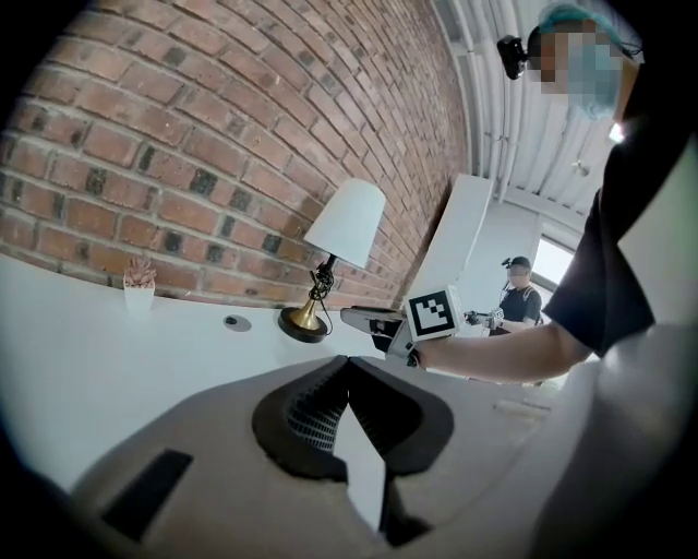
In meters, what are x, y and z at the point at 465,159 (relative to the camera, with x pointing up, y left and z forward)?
(1.182, -1.155, 1.238)

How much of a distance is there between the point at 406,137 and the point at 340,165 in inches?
15.14

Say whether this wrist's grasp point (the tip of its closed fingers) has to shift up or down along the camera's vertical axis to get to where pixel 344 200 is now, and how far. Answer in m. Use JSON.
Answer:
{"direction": "up", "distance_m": 0.216}

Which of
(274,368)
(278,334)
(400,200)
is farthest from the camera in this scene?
(400,200)

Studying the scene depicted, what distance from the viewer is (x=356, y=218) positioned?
0.33 m

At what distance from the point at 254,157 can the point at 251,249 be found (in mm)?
190

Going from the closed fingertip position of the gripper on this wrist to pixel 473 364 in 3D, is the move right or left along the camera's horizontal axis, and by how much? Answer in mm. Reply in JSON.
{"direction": "right", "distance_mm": 165}

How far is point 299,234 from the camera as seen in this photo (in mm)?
404

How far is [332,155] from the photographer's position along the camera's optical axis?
1.198 ft

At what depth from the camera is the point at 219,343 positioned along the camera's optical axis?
228mm

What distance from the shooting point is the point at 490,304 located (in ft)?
5.66

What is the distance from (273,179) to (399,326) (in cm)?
36.8

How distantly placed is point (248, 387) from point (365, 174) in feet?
1.87

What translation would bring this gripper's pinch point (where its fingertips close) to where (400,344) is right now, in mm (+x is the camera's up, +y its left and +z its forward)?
(-41, -64, 107)

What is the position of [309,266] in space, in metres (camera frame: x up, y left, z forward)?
(0.032, 0.118, 0.473)

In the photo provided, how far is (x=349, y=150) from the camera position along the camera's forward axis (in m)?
0.39

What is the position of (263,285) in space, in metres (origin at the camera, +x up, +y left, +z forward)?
(-0.019, 0.217, 0.386)

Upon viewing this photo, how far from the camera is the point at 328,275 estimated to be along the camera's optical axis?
39.4 cm

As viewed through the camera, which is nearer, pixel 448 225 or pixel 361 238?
pixel 361 238

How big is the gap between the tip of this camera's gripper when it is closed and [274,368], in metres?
0.22

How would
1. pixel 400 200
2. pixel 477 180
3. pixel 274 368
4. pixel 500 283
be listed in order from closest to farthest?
pixel 274 368
pixel 400 200
pixel 477 180
pixel 500 283

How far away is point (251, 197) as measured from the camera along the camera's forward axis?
0.28 meters

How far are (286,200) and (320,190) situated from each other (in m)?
0.10

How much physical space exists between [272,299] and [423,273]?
94.4 cm

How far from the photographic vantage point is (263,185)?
289 millimetres

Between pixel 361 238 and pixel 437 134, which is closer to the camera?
pixel 361 238

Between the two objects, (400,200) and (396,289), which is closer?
(400,200)
